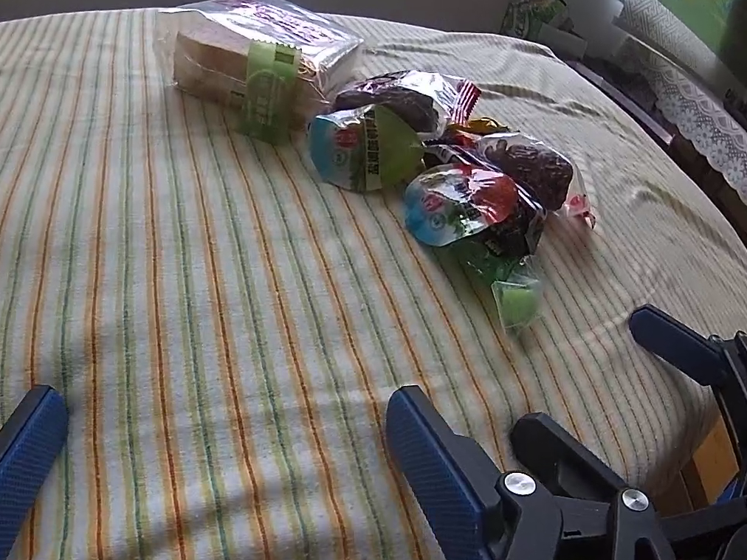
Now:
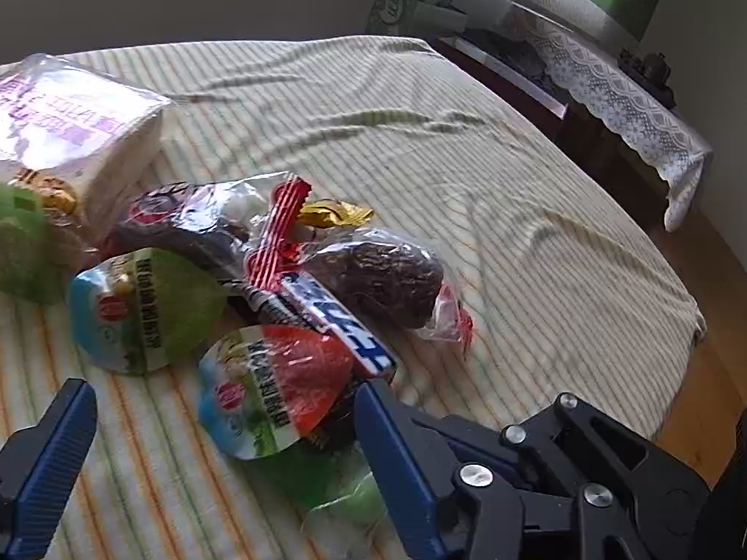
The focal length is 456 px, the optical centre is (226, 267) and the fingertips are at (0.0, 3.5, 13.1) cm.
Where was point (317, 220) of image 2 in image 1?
[481, 126]
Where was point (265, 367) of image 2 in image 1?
[460, 183]
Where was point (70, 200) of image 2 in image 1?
[312, 69]
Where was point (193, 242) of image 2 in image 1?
[407, 99]
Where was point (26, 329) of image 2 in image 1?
[263, 156]
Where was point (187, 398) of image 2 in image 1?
[395, 212]
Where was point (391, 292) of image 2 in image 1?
[537, 175]
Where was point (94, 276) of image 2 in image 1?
[331, 117]
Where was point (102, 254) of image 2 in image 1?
[334, 108]
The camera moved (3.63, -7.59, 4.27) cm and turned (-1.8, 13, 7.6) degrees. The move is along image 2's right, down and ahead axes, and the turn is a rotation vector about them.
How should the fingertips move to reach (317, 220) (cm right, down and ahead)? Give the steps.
Same point in image 1: (481, 126)
Lens distortion: too large to triangulate
Depth by eye ≈ 17.8 cm
Right of the camera = (x − centre x) × depth / focal length = (317 − 226) × 17.8 / 456 = 3.6 cm
Down from the camera = (y − centre y) × depth / focal length = (220 − 267) × 17.8 / 456 = -1.8 cm
From the fingertips = (right, down, depth) − fingertips = (3.6, -1.8, 17.8) − (0.0, 3.5, 13.1) = (3.6, -5.3, 4.7) cm
Would the fingertips close on that exact spot? no
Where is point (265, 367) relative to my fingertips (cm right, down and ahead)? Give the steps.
Same point in image 1: (460, 183)
Lens distortion: too large to triangulate
Depth by eye ≈ 12.8 cm
Right of the camera = (x − centre x) × depth / focal length = (265 − 226) × 12.8 / 456 = 1.1 cm
Down from the camera = (y − centre y) × depth / focal length = (367 − 267) × 12.8 / 456 = 2.8 cm
From the fingertips = (right, down, depth) − fingertips = (1.1, 2.8, 12.8) − (0.0, 3.5, 13.1) = (1.1, -0.7, -0.3) cm
Would the fingertips close on that exact spot? yes
